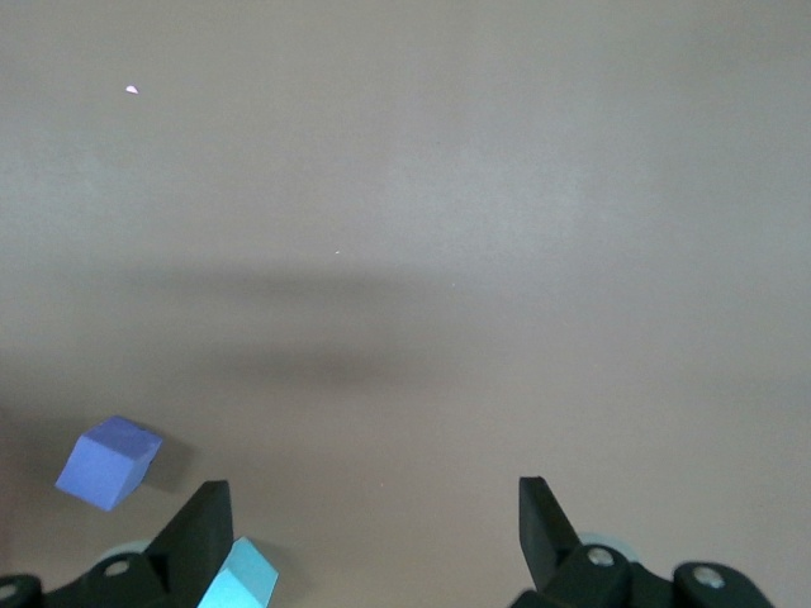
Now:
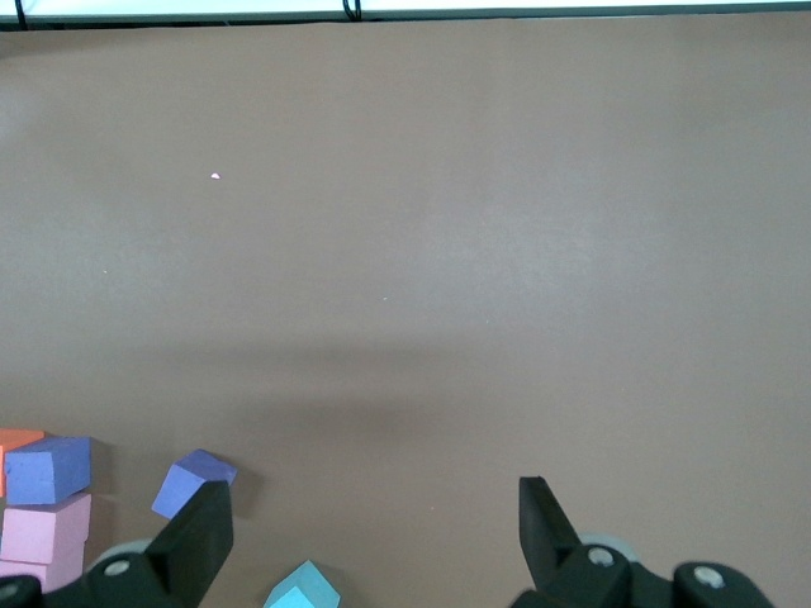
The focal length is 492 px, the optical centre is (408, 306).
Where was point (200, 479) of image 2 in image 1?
[116, 453]
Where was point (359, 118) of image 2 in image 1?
[313, 29]
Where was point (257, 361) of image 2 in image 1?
[185, 318]
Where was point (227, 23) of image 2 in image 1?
out of view
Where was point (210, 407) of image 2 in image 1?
[129, 368]
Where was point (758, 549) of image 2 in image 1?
[712, 528]
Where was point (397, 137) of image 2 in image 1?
[359, 57]
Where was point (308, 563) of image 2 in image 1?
[243, 539]
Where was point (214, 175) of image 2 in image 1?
[130, 88]
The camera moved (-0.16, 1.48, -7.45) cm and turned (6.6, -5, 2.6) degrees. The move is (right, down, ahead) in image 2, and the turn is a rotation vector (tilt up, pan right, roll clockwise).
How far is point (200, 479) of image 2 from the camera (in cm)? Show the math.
Match in image 1: (116, 453)
Lens distortion: small
With the camera's turn undone = (116, 453) rotated by (-6.6, 5, -2.6) degrees = (169, 521)
Parallax in y = 521 - 479 = 42 px
Pixels from centre = 521 - 306 = 215 px
Depth = (focal length × move down - pixels from centre × move ahead) / parallax = (492 × 1.48 - 215 × (-7.45)) / 42 = (728.16 - (-1601.75)) / 42 = 2329.91 / 42 = 55.5 cm
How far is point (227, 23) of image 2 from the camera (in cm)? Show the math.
Match in image 1: out of view, so can't triangulate
Depth ≈ 59.7 cm
